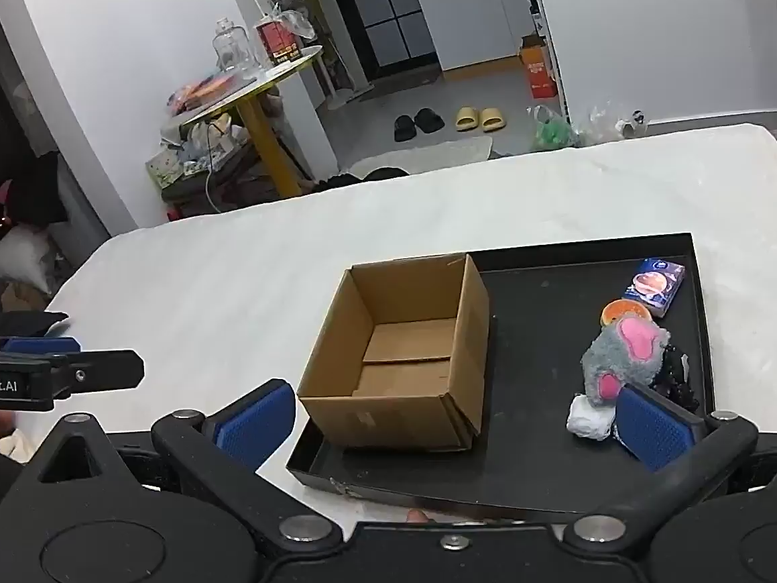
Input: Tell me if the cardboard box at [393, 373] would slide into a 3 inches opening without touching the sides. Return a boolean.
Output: False
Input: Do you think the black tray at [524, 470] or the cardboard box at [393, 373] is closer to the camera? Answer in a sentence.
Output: Of the black tray at [524, 470] and the cardboard box at [393, 373], the shallower in depth is the black tray.
